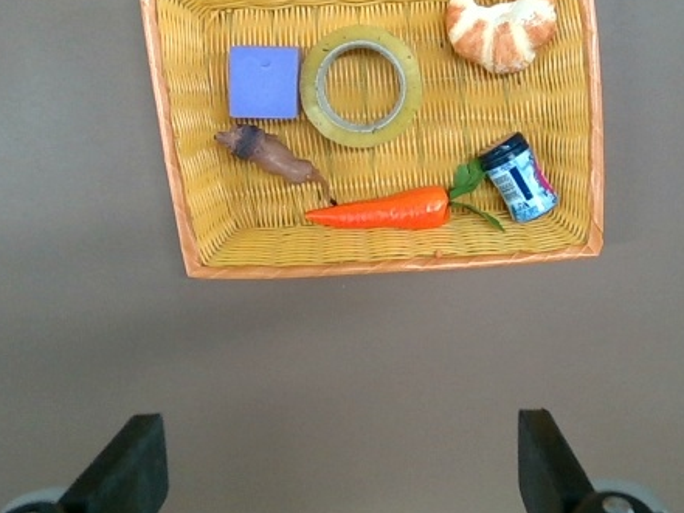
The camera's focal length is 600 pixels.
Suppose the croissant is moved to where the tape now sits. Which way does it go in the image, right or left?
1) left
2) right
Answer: 1) left
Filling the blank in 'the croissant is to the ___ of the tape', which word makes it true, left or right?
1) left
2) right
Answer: 2) right
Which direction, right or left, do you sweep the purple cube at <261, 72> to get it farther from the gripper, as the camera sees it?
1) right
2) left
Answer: 2) left
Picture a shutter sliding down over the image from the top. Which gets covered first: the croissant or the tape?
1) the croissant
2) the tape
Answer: 1) the croissant
